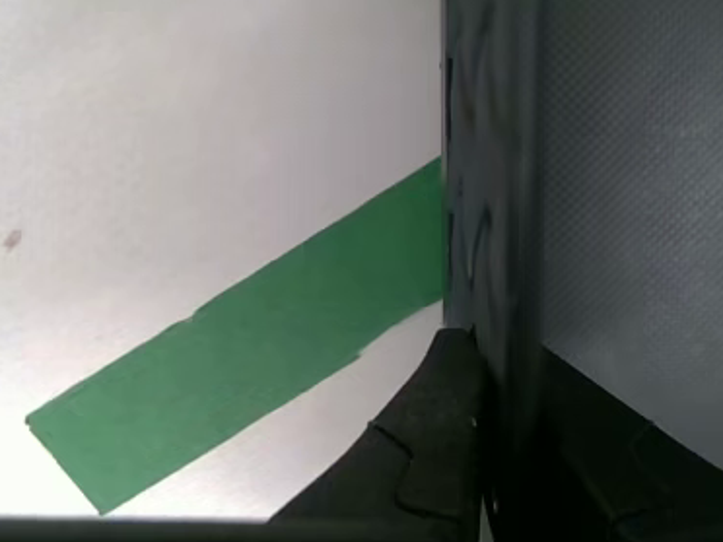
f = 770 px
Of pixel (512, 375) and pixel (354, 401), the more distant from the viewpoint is pixel (354, 401).
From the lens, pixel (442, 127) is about 144 mm away.
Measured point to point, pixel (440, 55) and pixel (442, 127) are 13 mm apart.
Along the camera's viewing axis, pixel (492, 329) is 92 mm out.
